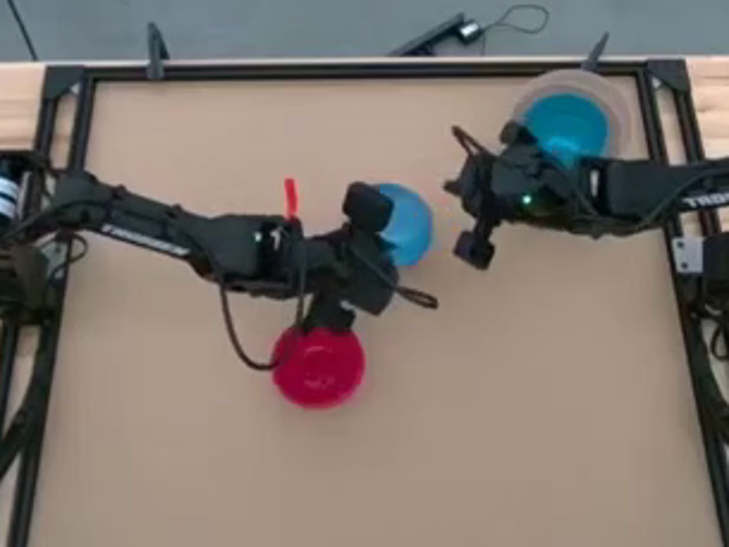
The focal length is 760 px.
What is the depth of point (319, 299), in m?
0.943
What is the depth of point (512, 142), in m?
0.924
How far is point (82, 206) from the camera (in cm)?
68.4
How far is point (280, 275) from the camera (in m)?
0.787
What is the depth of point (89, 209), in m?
0.690
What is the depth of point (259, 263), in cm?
78.3
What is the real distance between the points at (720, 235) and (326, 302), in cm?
48.3
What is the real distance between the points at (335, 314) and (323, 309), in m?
0.020
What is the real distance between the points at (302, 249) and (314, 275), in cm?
3.0
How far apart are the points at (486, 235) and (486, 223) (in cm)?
2.0
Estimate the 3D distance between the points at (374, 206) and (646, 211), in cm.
29.3
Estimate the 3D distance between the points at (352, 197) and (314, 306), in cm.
15.6
